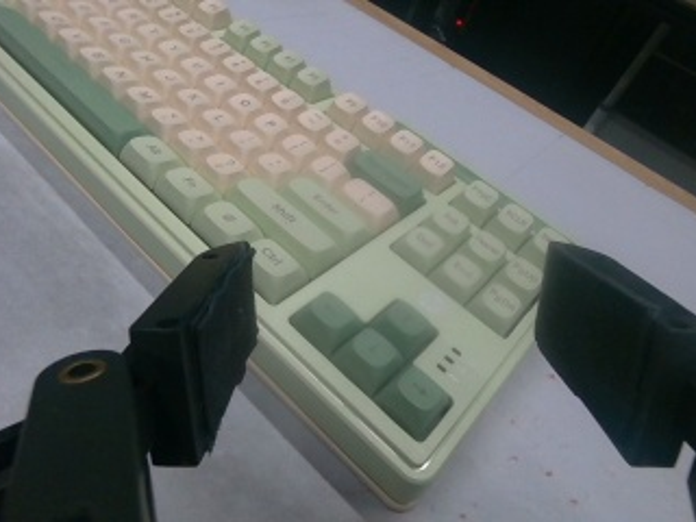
Query: How far does the spot at (92, 105) lie from the point of view of this shot?
[A] 29.1 centimeters [B] 20.0 centimeters [C] 42.4 centimeters [D] 13.7 centimeters
Result: B
Query: How far is the spot at (340, 40) from me, looking through this camera?
[A] 20.0 centimeters [B] 81.7 centimeters [C] 9.9 centimeters [D] 40.4 centimeters
Result: D
Query: What is the depth value of the spot at (196, 409)?
[A] 7.1 centimeters [B] 3.3 centimeters
Result: A
Query: Can you tell how far the spot at (31, 179) is from the camera?
[A] 20.0 centimeters [B] 43.9 centimeters
Result: A
